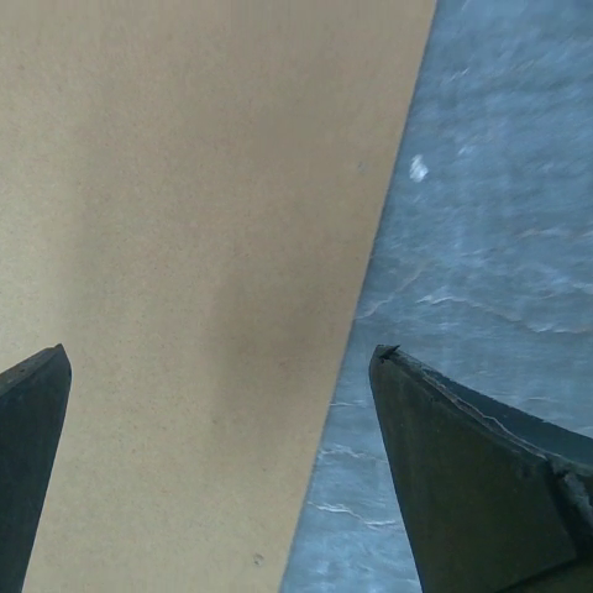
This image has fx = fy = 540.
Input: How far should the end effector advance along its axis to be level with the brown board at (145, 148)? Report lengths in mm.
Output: Approximately 119 millimeters
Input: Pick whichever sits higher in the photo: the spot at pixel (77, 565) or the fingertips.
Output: The fingertips
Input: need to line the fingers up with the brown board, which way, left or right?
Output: Left
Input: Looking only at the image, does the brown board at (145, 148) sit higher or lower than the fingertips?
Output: Higher
